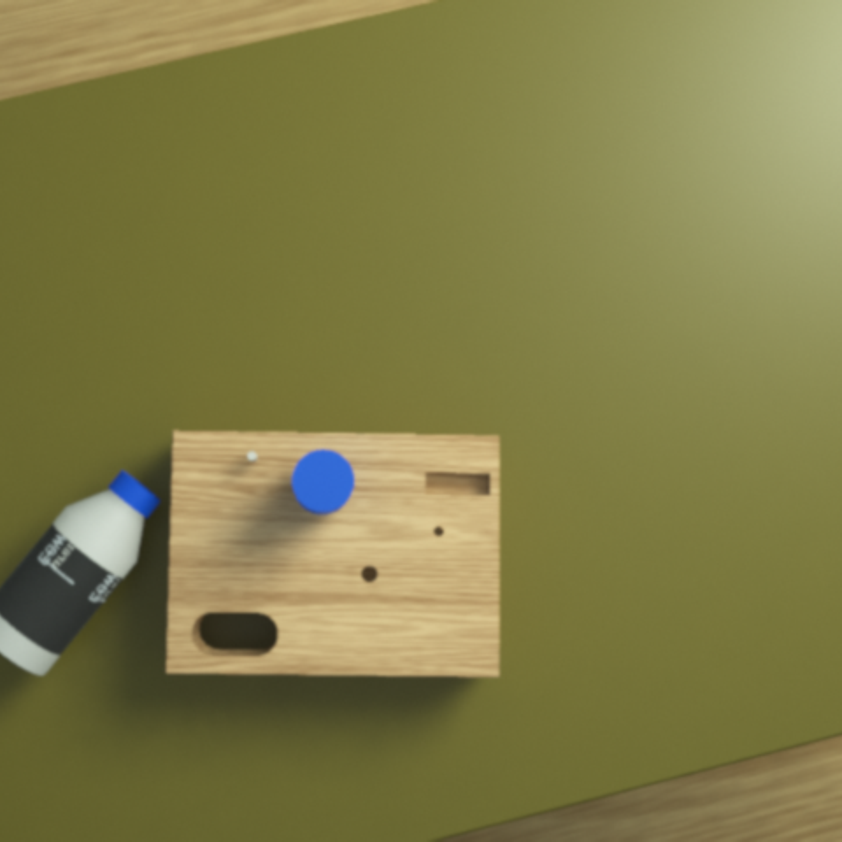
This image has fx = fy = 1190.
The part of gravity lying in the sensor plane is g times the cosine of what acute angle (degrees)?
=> 82
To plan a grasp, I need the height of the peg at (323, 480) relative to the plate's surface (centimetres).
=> 4.9
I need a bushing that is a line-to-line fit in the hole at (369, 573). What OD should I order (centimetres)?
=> 1.0
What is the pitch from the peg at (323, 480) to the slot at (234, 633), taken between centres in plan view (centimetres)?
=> 10.0
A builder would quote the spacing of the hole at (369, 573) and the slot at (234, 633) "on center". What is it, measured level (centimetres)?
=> 8.5
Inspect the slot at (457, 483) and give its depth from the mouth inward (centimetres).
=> 1.0
